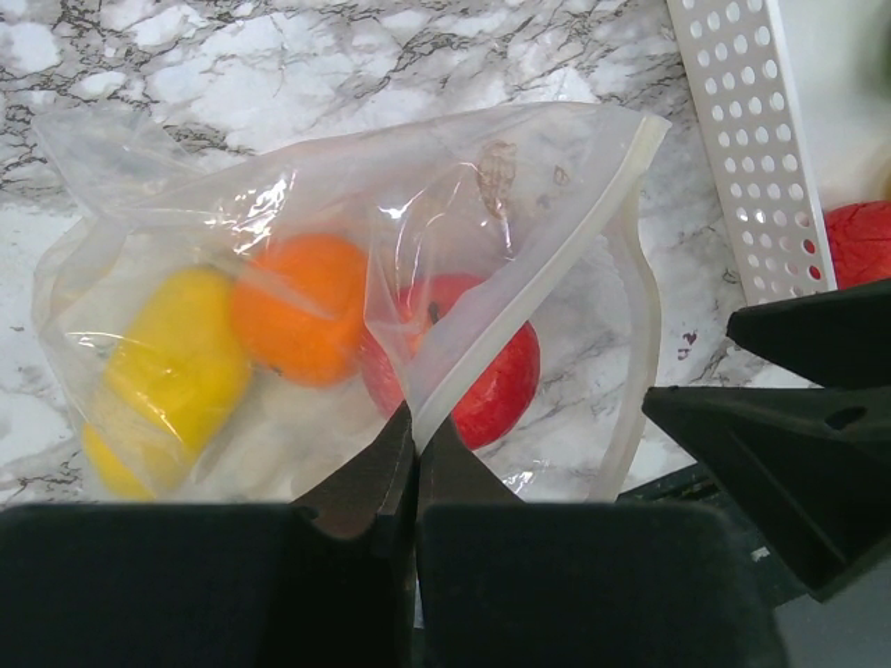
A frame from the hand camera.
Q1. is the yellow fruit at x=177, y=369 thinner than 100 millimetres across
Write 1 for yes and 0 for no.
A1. 1

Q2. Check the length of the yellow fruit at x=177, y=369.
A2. 109 millimetres

